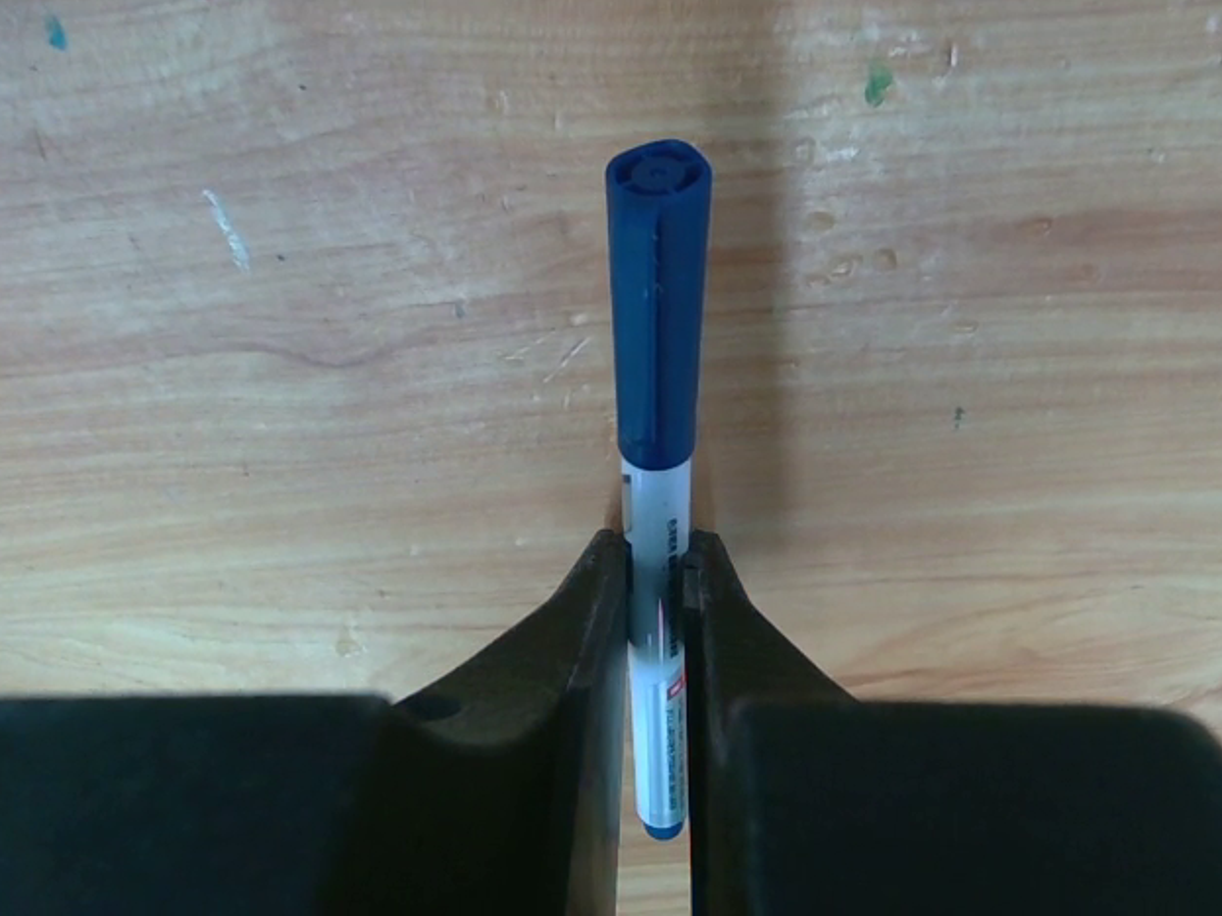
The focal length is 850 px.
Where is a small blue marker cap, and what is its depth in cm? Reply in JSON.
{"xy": [660, 175], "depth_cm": 9.5}
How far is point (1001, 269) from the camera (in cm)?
12.4
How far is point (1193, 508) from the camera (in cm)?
14.9
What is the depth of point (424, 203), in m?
0.117
